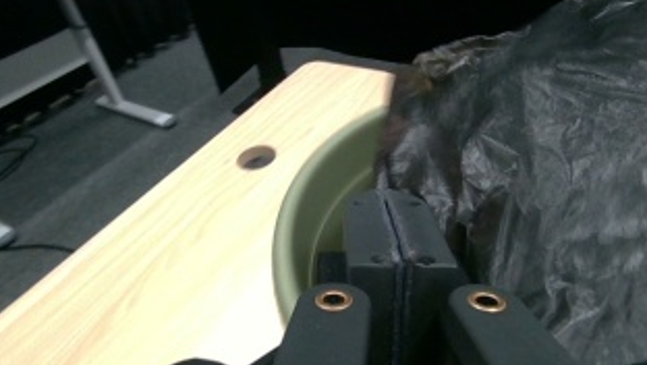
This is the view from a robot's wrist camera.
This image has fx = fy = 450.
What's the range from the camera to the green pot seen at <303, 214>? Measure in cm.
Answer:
21.0 centimetres
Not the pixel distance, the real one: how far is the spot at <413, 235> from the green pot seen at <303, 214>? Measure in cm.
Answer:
12.5 centimetres
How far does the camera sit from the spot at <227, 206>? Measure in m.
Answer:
0.511 metres
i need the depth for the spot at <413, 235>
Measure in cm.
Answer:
8.8 centimetres
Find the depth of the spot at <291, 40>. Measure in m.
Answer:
1.873 metres
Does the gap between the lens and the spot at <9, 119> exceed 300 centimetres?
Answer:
No
